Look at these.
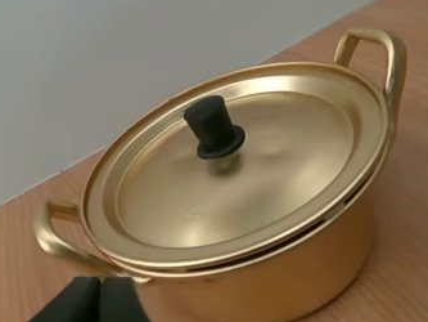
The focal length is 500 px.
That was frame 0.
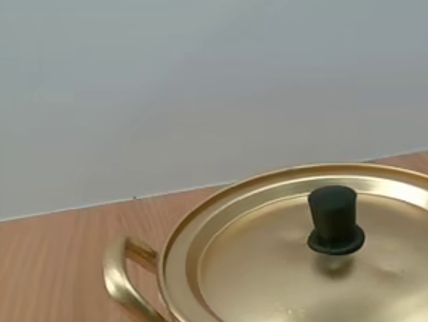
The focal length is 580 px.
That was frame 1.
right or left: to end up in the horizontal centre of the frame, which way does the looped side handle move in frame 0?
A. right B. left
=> B. left
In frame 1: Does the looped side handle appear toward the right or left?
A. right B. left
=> B. left
